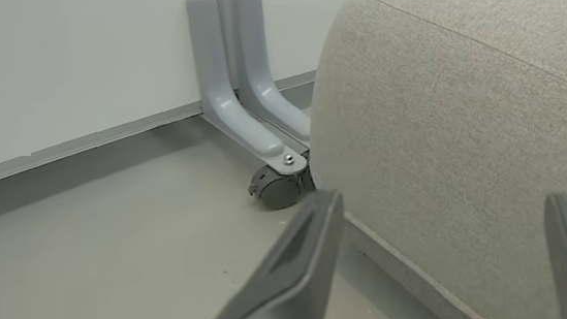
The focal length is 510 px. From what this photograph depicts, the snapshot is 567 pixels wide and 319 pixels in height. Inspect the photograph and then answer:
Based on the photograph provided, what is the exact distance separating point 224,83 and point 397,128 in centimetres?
40.3

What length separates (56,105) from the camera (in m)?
0.68

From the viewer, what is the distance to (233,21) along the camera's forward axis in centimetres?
74.7

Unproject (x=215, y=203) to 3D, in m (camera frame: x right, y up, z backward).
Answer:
(-0.085, -0.058, -0.708)

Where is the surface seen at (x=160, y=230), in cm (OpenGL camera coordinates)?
(-14.4, -8.7, -67.4)

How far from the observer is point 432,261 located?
1.359ft

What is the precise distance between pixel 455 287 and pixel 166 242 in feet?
1.23

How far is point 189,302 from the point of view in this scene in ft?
1.90

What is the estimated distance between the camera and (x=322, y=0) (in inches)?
32.52

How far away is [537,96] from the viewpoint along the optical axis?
311mm

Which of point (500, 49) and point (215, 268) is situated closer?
point (500, 49)

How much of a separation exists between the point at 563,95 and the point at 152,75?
553 mm

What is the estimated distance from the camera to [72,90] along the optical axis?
2.231ft

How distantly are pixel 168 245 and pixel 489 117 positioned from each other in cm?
43.9

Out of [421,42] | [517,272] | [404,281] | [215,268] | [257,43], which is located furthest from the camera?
[257,43]

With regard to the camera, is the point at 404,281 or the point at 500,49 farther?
the point at 404,281

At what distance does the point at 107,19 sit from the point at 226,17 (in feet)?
0.49

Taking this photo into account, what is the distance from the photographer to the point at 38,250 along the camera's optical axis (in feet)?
2.16

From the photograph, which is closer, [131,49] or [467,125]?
[467,125]

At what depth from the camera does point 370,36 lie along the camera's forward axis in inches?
16.91

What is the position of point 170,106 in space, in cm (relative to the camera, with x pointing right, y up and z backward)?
(-14.8, 7.2, -76.5)

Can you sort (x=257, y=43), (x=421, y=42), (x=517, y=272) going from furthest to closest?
(x=257, y=43) → (x=421, y=42) → (x=517, y=272)

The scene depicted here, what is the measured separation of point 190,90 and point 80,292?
305mm
